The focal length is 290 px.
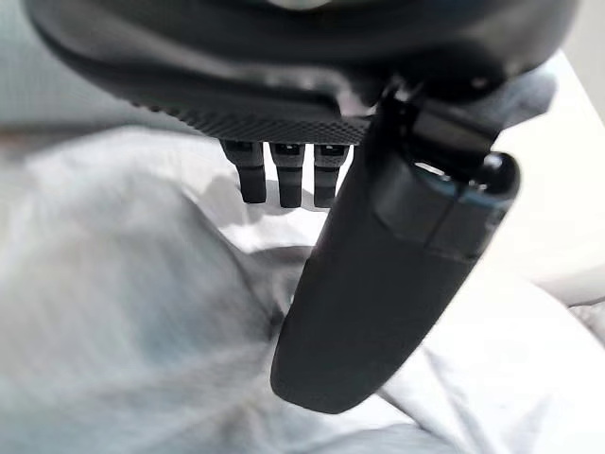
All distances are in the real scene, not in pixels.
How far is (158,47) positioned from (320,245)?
0.149ft

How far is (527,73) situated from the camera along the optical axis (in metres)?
0.046

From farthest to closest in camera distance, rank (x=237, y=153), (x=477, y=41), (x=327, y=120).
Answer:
(x=237, y=153)
(x=327, y=120)
(x=477, y=41)

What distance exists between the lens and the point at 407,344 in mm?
69

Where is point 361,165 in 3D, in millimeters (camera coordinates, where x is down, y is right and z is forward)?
(-14, 9, 55)

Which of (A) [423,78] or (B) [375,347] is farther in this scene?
(B) [375,347]

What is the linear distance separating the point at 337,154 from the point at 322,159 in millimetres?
11

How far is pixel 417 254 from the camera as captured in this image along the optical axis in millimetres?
54

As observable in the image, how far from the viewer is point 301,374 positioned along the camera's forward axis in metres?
0.086

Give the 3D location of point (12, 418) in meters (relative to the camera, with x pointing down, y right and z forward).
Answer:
(0.064, -0.107, 0.098)

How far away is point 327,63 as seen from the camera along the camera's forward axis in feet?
0.149

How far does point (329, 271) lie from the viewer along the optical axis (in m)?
0.064

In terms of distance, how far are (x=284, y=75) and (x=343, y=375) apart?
0.076 m

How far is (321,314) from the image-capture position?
0.070 m

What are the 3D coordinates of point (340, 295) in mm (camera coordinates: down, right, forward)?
(13, 6, 65)

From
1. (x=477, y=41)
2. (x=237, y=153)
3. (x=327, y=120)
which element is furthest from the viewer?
(x=237, y=153)

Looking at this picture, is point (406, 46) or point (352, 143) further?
point (352, 143)

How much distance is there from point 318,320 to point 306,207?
0.126m

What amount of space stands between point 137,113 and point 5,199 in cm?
7.7

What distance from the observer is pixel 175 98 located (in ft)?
0.174

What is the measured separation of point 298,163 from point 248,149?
3.2 centimetres

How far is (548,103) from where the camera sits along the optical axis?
0.049 m

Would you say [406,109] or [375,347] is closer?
[406,109]
